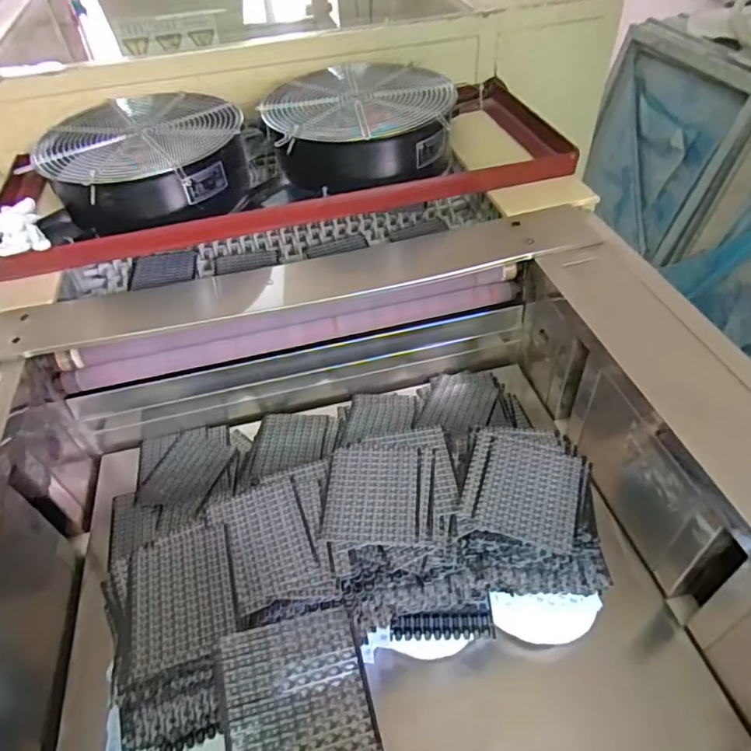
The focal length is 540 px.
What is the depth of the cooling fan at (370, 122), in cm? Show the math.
Opposite edges: (264, 127), (457, 94)
Physical span ≈ 34.0 cm
Span in the image = √((457 - 264)² + (127 - 94)²) = 196 px
Distance = focal length × physical span / span in the image = 540 × 34.0 / 196 = 93.7 cm
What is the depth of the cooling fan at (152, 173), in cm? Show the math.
Opposite edges: (31, 165), (242, 123)
Physical span ≈ 34.9 cm
Span in the image = √((242 - 31)² + (165 - 123)²) = 215 px
Distance = focal length × physical span / span in the image = 540 × 34.9 / 215 = 87.7 cm
